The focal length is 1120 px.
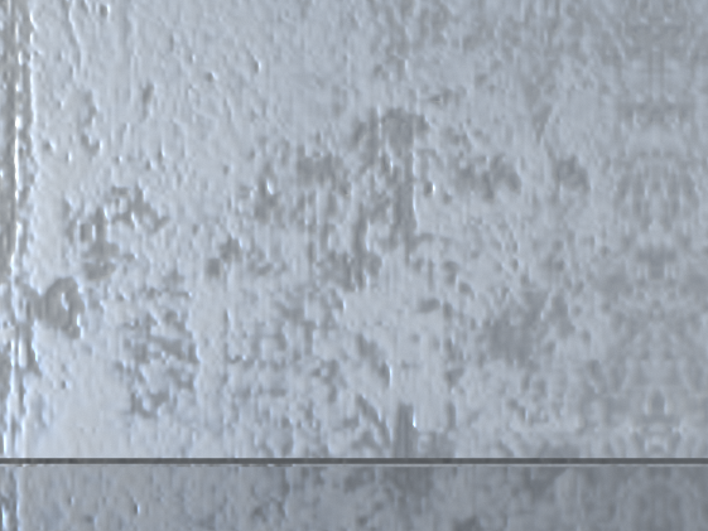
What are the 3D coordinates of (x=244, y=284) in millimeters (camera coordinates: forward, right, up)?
(636, -63, -11)

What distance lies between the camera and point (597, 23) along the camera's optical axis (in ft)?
2.10

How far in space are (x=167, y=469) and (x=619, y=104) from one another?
1.13ft

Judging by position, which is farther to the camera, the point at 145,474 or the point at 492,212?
the point at 492,212

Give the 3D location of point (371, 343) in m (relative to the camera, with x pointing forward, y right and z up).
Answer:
(0.64, 0.01, -0.04)

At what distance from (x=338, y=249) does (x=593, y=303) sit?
0.15m

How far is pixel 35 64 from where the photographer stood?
62 centimetres

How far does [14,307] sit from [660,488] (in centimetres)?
36

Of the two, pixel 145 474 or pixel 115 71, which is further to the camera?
pixel 115 71

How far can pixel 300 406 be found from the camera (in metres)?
0.64

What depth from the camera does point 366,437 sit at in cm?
65

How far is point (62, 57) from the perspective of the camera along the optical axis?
622 millimetres

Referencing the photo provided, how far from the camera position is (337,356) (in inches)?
25.3

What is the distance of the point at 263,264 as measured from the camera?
636mm

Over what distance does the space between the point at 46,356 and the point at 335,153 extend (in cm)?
20

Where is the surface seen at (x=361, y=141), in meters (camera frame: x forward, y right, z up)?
(0.64, 0.00, 0.07)

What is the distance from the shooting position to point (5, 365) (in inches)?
24.8

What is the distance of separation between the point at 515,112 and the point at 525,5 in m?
0.06

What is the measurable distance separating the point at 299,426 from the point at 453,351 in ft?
0.32

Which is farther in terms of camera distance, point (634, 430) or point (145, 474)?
point (634, 430)

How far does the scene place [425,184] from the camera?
0.64 meters
